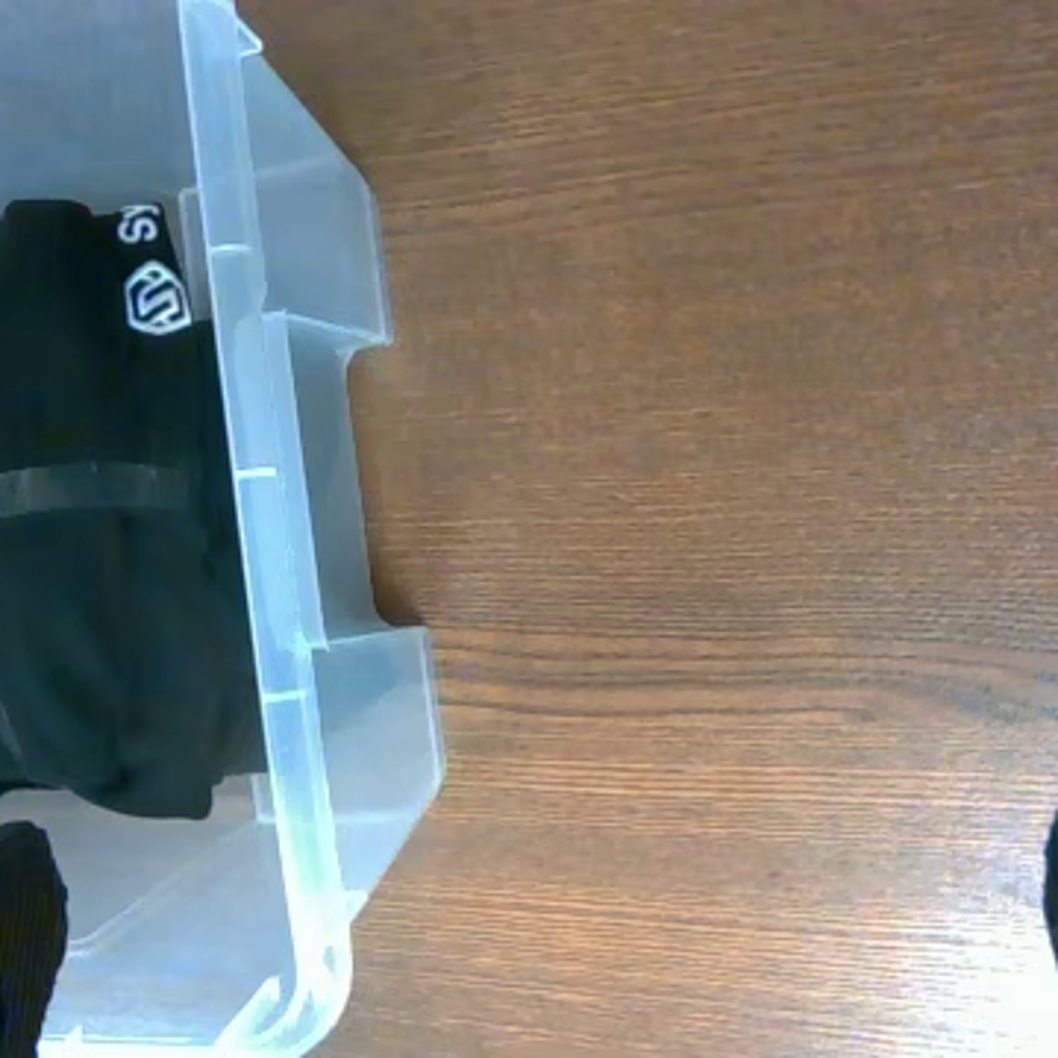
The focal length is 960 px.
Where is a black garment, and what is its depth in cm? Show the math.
Pixel: (60, 468)
Opposite edges: (24, 202), (96, 801)
Size in the image = sqrt((96 - 24)^2 + (801 - 202)^2) = 603 px
True size: about 18.5 cm
Distance = focal length * true size / size in the image = 960 * 18.5 / 603 = 29.5 cm
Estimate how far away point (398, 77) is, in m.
0.348
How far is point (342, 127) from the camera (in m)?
0.354
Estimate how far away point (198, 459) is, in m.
0.292
